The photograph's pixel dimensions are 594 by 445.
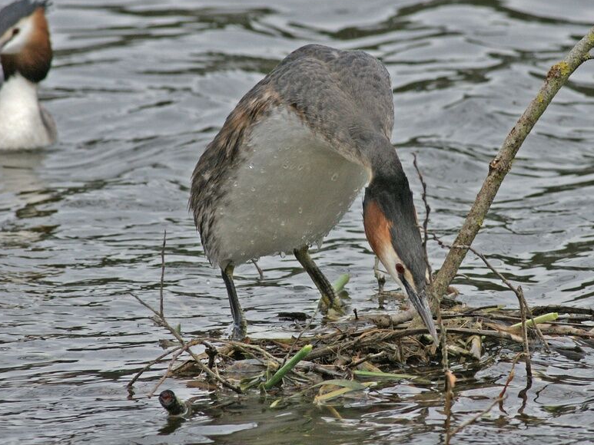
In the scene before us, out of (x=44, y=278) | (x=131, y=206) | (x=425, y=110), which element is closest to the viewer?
(x=44, y=278)

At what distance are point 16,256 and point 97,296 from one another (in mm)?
2003

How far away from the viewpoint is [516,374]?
1198 centimetres

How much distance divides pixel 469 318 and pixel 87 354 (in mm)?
2174

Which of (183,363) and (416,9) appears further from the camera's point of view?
(416,9)

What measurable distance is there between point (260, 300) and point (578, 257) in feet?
7.73

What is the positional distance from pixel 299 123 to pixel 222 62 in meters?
15.4

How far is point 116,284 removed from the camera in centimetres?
1634

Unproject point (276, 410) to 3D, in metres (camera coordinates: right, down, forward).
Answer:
(-0.10, 0.90, 11.42)

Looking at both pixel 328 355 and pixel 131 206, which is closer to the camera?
pixel 328 355

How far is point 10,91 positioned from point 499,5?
7.71m

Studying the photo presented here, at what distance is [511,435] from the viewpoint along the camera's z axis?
1063cm

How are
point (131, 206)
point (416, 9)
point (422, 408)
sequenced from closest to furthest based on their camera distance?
1. point (422, 408)
2. point (131, 206)
3. point (416, 9)

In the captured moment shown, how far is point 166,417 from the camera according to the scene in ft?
37.2

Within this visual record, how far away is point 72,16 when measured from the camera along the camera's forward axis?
104ft

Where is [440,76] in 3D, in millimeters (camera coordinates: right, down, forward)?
(1568, -1598, 26275)

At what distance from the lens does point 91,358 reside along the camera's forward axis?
13329mm

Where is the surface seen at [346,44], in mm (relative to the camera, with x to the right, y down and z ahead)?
(576, -2093, 28188)

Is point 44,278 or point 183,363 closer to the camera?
point 183,363

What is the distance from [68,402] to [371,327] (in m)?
1.70

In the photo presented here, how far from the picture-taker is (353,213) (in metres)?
19.7

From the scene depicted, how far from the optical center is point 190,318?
49.0ft

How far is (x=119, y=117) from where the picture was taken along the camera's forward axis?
84.1 ft
